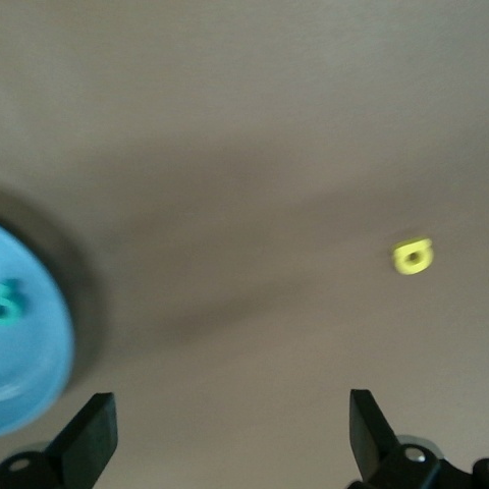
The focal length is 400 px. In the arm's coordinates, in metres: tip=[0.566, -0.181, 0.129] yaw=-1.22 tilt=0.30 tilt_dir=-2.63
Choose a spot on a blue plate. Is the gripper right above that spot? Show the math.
Blue plate: pixel (2, 331)
Where the gripper would land: (235, 265)
Offset right in the picture ≈ -0.178 m
Offset up in the picture ≈ -0.044 m
Picture right, in the arm's axes = (cos(yaw), sin(yaw)) = (cos(-1.22), sin(-1.22)) = (0.344, -0.939)
Picture up, in the arm's axes = (-sin(yaw), cos(yaw)) = (0.939, 0.344)
Move = offset right × picture right + offset up × picture up = -0.178 × (0.344, -0.939) + (-0.044) × (0.939, 0.344) = (-0.103, 0.152) m
Target = tip + move = (0.566, -0.181) + (-0.103, 0.152) = (0.463, -0.029) m
Length of the move = √((-0.103)² + 0.152²) = 0.184 m
Lined up (within 0.02 m)? 0.184 ≥ 0.02, so no
